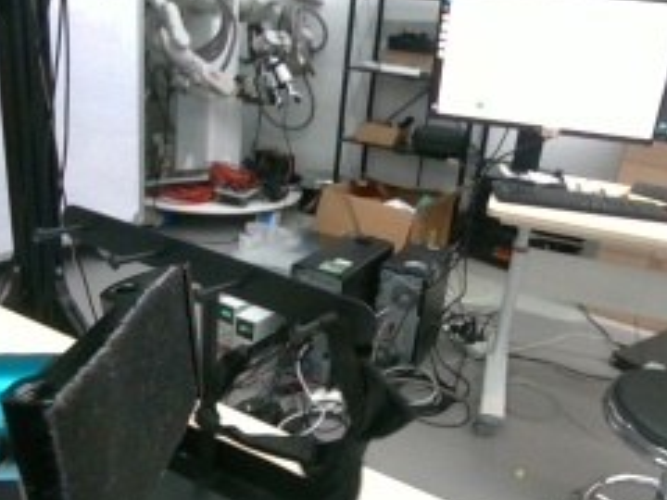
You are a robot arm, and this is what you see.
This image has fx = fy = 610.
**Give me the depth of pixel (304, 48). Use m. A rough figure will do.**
~3.39 metres

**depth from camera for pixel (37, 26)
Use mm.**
~1319 millimetres

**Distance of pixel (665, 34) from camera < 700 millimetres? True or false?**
False

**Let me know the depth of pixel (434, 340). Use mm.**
~2059 millimetres

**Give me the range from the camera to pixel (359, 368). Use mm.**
~344 millimetres

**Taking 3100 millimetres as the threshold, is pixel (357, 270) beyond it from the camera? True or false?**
False

